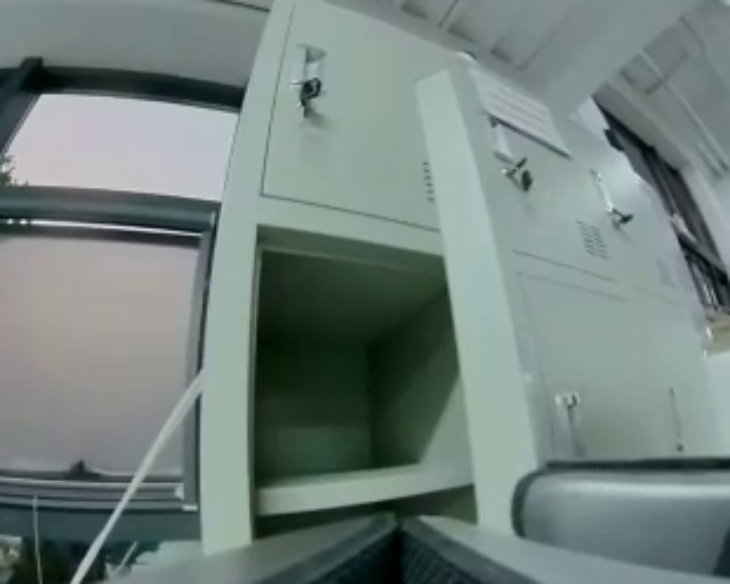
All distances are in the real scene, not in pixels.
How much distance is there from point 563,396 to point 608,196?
497 mm

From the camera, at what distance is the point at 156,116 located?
4.134 ft

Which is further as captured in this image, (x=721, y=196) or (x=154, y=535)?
(x=721, y=196)

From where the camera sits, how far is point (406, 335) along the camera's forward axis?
584mm

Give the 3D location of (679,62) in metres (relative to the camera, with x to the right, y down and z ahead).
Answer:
(3.914, -3.171, 3.259)

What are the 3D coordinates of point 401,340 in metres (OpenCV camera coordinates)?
(0.062, 0.082, 0.598)

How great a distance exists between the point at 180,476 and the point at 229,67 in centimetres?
143.4

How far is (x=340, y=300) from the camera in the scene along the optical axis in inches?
17.86

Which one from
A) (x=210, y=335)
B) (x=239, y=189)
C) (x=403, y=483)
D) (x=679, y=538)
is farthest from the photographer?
(x=239, y=189)

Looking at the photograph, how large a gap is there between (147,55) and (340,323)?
4.619ft

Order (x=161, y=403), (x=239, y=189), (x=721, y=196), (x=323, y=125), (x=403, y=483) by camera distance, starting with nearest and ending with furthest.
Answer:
1. (x=403, y=483)
2. (x=239, y=189)
3. (x=323, y=125)
4. (x=161, y=403)
5. (x=721, y=196)

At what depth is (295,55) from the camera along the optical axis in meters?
0.415

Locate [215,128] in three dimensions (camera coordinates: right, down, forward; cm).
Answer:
(-59.0, -65.2, 133.3)

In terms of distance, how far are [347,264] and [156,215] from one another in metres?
0.876

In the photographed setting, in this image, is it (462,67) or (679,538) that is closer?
(679,538)

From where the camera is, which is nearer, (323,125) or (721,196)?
(323,125)

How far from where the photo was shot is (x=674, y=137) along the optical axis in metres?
4.019

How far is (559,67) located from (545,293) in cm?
159.8

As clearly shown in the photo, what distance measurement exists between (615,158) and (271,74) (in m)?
0.808

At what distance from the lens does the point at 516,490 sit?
8.7 cm

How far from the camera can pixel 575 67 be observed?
132.4 cm

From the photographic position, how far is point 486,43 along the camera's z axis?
4.948 ft

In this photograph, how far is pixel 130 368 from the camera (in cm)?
86.1
